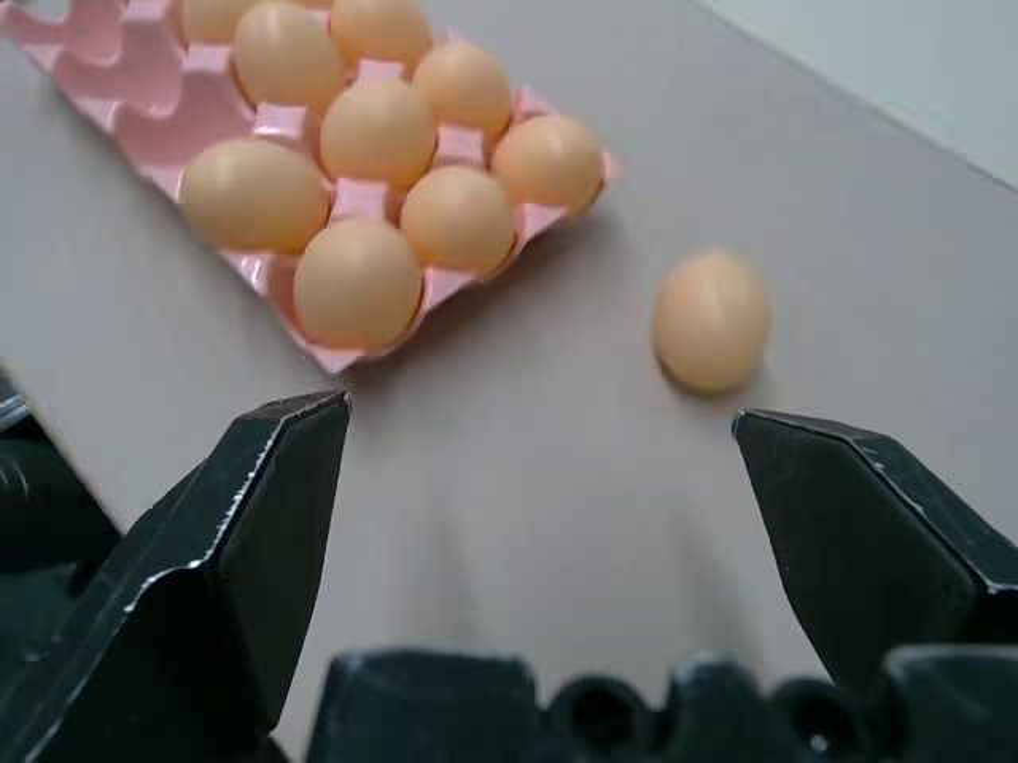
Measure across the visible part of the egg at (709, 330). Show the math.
Real size ≈ 4.8 cm
Opposite edges: (695, 389), (729, 253)
Size in pixels = √((729 − 695)² + (389 − 253)²) = 140 px
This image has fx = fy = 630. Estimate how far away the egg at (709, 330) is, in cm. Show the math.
Depth = focal length × real size / size in pixels = 630 × 4.8 / 140 = 21.6 cm
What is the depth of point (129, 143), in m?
0.22
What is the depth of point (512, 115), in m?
0.25
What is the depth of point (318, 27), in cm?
24.4
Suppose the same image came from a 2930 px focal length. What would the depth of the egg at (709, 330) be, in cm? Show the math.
Depth = focal length × real size / size in pixels = 2930 × 4.8 / 140 = 100.5 cm
